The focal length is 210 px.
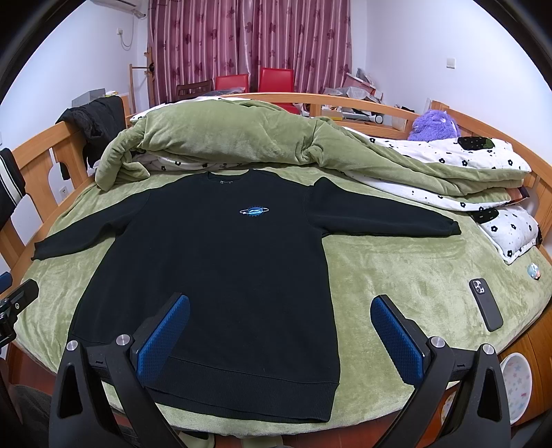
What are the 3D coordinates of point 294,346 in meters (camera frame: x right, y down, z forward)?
(0.020, 0.161, 0.280)

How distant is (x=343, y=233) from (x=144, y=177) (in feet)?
2.58

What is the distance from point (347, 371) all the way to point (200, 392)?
0.21 m

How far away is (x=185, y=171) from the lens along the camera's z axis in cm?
75.5

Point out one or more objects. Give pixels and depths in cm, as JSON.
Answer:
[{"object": "small blue emblem", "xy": [254, 211], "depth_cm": 54.0}]

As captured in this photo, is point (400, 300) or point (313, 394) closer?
point (313, 394)

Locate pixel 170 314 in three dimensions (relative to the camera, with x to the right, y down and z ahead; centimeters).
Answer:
(-5.5, 4.0, 9.1)

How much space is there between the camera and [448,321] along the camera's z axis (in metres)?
0.29

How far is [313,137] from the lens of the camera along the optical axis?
2.436ft

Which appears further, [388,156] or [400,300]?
[388,156]

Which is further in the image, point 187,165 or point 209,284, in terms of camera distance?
point 187,165

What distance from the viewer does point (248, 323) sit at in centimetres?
31.0

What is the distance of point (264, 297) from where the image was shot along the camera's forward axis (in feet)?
1.13

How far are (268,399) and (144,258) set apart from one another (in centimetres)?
37.9

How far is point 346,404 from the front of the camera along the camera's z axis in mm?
216

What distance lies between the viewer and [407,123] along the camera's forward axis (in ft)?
3.45

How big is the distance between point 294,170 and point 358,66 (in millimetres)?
2246

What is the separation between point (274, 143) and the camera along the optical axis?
2.343ft
